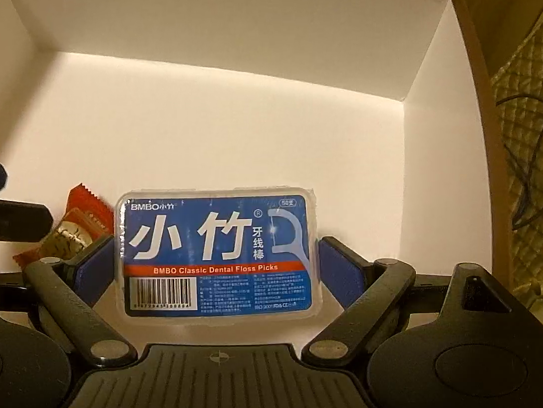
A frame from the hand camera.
the blue dental floss pick box seen at (215, 256) physical width - 5 centimetres
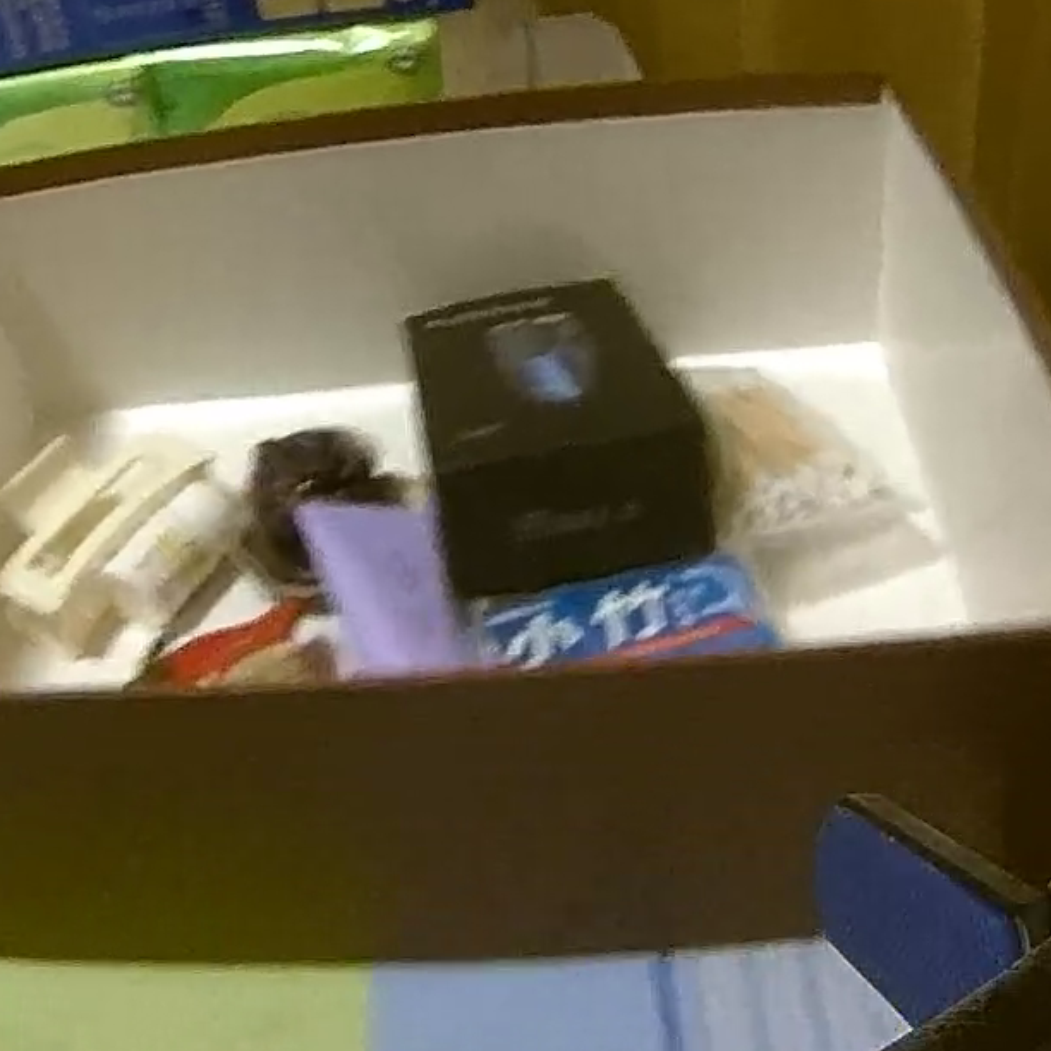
the black FLYCO carton physical width - 7 centimetres
